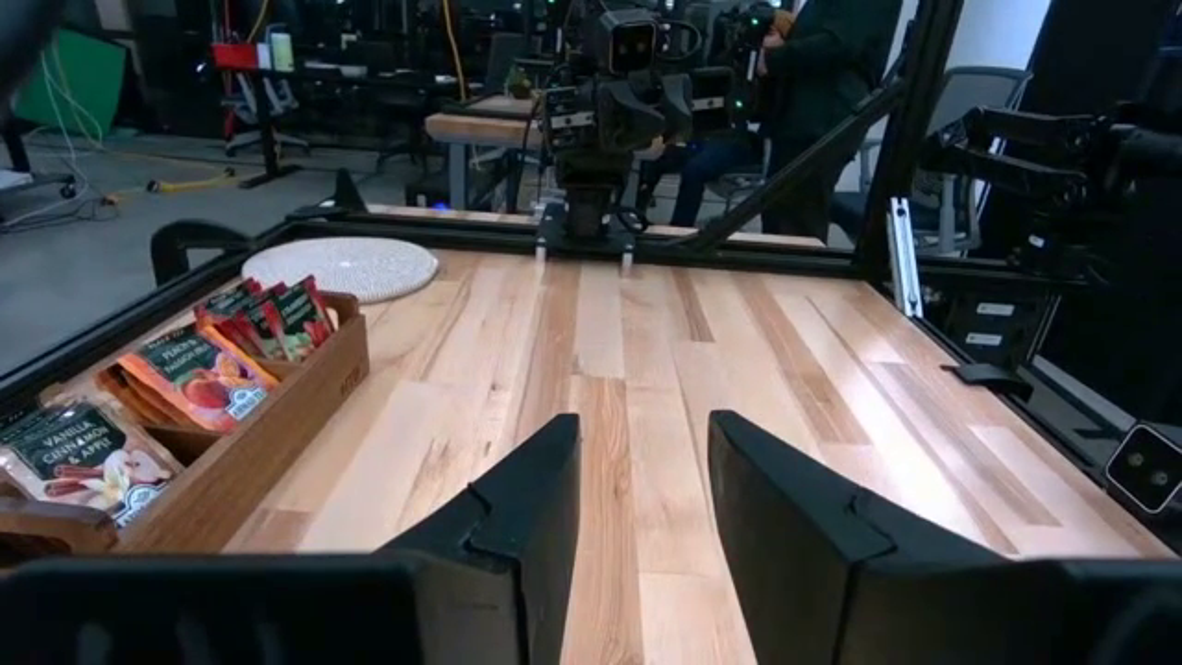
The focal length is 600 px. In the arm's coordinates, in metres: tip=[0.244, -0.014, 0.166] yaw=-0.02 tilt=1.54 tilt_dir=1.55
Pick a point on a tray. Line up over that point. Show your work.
Tray: pixel (235, 462)
Spot straight below the gripper: below the picture
Gap right in the picture ~ -0.184 m
Gap up in the picture ~ 0.168 m
Picture right, in the arm's axes = (cos(yaw), sin(yaw)) = (cos(-0.02), sin(-0.02)) = (1.000, -0.020)
Picture up, in the arm's axes = (-sin(yaw), cos(yaw)) = (0.020, 1.000)
Move = gap right * picture right + gap up * picture up = -0.184 * (1.000, -0.020) + 0.168 * (0.020, 1.000) = (-0.181, 0.172) m
New position = tip + move = (0.244, -0.014) + (-0.181, 0.172) = (0.063, 0.158) m
Length of the move = sqrt((-0.181)**2 + 0.172**2) = 0.250 m
Lined up before moving (within 0.02 m)? 0.250 >= 0.02, so no
